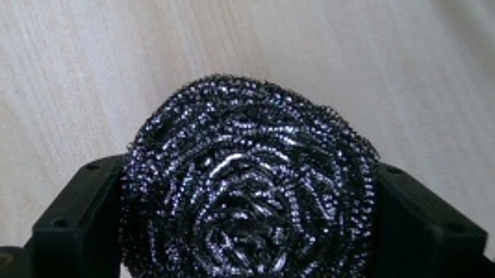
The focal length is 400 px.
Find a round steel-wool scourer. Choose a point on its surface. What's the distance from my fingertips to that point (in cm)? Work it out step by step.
Where the fingertips would meet: at (229, 177), depth ≈ 11.2 cm
Round steel-wool scourer: at (249, 169), depth ≈ 6.7 cm
Ahead = object depth − fingertip depth = 6.7 − 11.2 = -4.5 cm
Right of the fingertips ≈ 0.0 cm
Down from the fingertips ≈ -0.4 cm
Distance = √(ahead² + right² + down²) = √((-4.5)² + 0.0² + (-0.4)²) = 4.5 cm
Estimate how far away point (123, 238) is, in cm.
7.8
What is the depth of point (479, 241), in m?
0.06
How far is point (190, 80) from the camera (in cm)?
13.7
